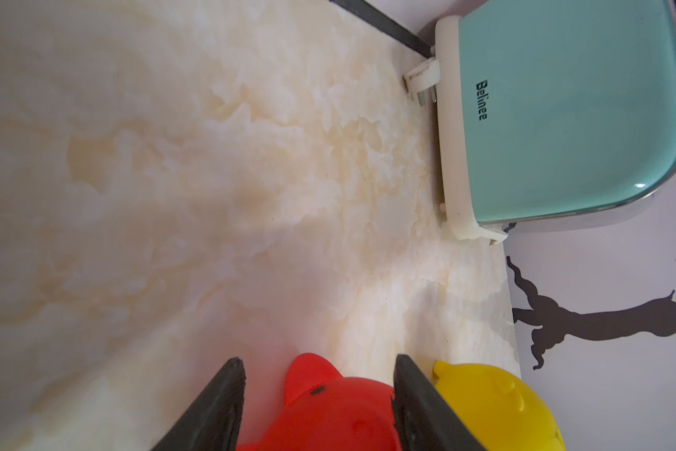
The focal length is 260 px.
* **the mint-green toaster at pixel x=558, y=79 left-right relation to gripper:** Right.
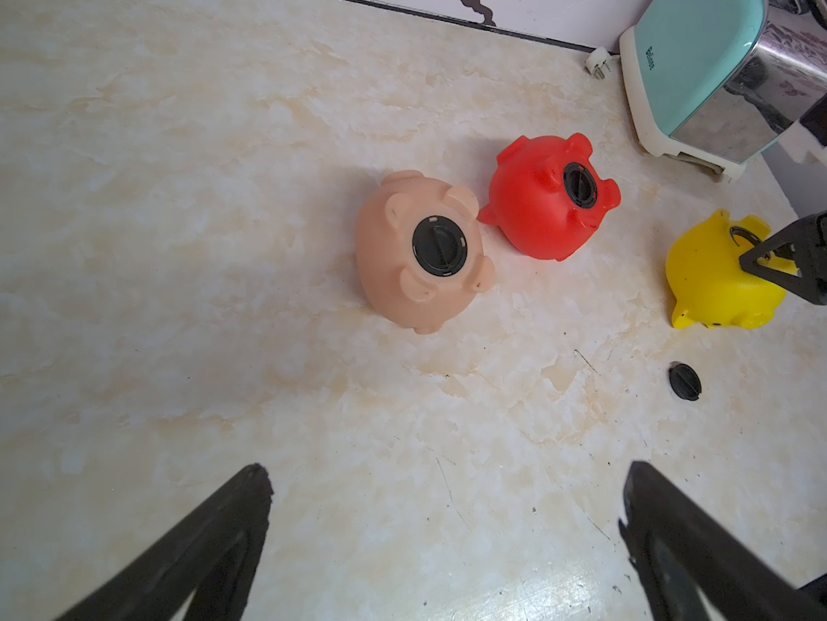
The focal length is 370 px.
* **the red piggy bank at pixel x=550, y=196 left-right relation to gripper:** Right.
